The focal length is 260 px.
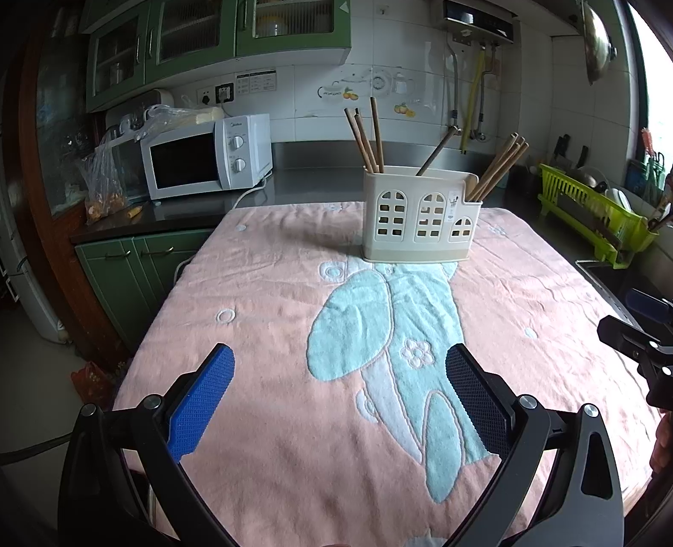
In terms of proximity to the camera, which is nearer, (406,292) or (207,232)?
(406,292)

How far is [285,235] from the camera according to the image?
1.616 feet

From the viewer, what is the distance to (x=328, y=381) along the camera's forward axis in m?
0.242

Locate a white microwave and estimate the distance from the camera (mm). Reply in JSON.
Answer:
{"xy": [205, 155], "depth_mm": 712}

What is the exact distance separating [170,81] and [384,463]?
120.3cm

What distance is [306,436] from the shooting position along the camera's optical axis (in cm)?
19.3

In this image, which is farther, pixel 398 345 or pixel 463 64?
pixel 463 64

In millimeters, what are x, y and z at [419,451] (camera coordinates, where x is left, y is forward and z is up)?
(-69, 178, -152)

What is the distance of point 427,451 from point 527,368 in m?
0.162

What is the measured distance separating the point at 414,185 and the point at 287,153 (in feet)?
2.851

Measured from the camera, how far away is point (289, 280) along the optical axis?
0.374 m

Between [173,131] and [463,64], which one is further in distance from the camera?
[463,64]

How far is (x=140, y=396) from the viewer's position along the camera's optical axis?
0.658 feet

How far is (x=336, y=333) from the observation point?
0.965 feet

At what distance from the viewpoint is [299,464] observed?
171 mm

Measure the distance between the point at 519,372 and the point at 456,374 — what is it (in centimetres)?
21.6

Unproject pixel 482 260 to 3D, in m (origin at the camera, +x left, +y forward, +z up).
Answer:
(-0.262, 0.422, 0.023)

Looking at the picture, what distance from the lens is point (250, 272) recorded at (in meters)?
0.392

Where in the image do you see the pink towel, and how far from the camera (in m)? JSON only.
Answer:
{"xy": [262, 295], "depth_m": 0.345}
